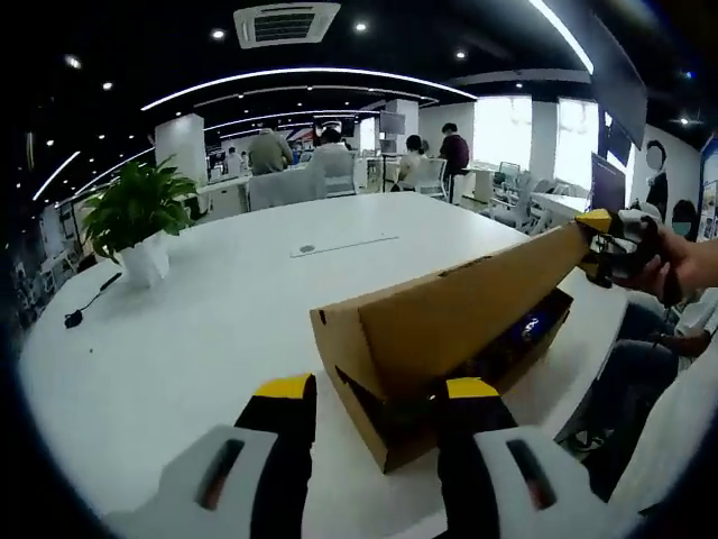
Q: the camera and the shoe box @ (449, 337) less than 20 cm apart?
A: Yes.
